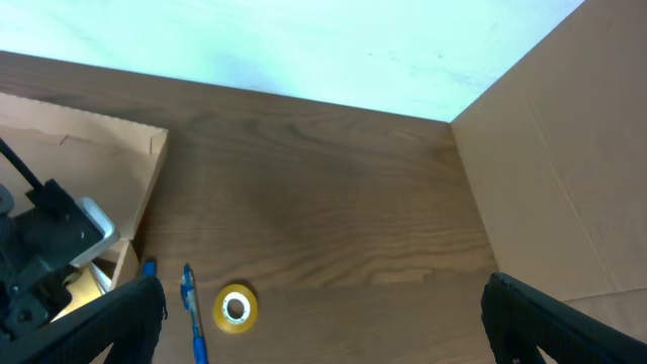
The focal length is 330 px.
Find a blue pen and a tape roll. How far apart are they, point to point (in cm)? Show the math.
Blue pen: pixel (187, 288), depth ≈ 41.0 cm
Tape roll: pixel (233, 324), depth ≈ 40.0 cm
Gap across the image ≈ 7.2 cm
Depth gap = 41.0 - 40.0 = 1.0 cm
Straight-line distance = √(gap across the image² + depth gap²) = √(7.2² + 1.0²) = 7.3 cm
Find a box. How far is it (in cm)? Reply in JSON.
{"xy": [88, 150], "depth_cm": 44.8}
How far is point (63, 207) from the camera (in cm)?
25.4
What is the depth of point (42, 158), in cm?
42.4
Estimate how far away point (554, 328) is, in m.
0.067
